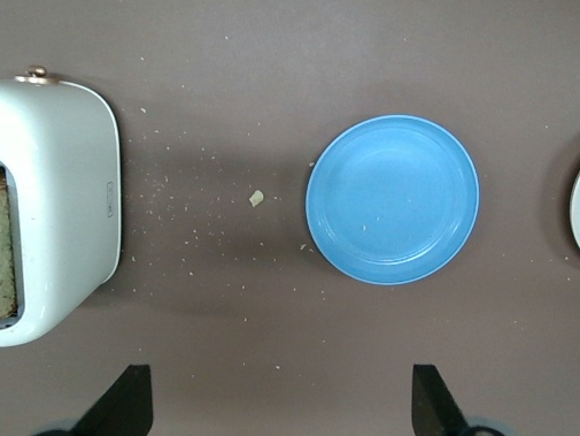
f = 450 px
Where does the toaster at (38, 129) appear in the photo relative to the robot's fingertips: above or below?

above

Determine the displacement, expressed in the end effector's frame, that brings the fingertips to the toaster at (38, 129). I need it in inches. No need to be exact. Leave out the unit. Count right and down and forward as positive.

(-8, -4, 7)

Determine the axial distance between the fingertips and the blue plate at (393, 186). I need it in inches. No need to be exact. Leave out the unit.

14

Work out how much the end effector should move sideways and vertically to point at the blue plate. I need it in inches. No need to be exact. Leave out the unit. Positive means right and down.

(4, -2)

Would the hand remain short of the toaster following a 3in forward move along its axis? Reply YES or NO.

YES

